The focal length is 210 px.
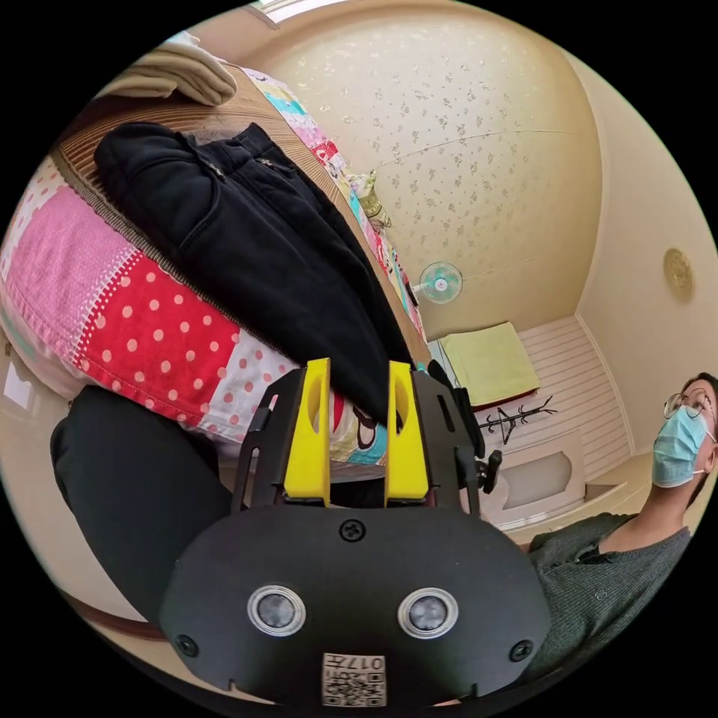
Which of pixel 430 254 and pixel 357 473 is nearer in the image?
pixel 357 473

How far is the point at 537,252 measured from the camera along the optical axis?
65.98 inches

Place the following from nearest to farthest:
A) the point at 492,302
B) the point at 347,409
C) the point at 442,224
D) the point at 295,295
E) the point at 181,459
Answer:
1. the point at 181,459
2. the point at 295,295
3. the point at 347,409
4. the point at 442,224
5. the point at 492,302

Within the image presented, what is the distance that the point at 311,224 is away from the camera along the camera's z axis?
0.979 ft

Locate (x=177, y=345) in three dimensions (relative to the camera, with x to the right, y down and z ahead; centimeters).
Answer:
(-14.7, -1.7, 13.2)

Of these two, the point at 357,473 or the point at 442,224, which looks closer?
the point at 357,473

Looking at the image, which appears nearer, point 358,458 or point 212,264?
point 212,264

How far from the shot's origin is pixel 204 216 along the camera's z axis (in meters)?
0.122

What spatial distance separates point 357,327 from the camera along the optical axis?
1.184 feet

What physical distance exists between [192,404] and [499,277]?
9.198 ft

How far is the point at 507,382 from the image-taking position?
7.612ft

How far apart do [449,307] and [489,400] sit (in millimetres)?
1260

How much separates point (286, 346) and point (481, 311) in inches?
114.41

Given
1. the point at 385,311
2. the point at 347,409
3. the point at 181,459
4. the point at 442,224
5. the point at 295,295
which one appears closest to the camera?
the point at 181,459

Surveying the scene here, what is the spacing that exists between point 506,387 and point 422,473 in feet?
9.487

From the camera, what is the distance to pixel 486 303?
93.77 inches

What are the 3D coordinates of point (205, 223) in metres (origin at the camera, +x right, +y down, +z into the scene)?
(-0.129, -0.119, 0.122)

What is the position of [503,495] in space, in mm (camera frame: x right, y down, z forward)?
(1734, 1565, 1950)

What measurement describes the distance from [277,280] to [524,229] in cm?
254.5

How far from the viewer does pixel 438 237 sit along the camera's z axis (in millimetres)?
1714

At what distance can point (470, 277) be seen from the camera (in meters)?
2.082

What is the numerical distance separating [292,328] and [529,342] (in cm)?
359.6

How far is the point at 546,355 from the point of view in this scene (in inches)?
95.57
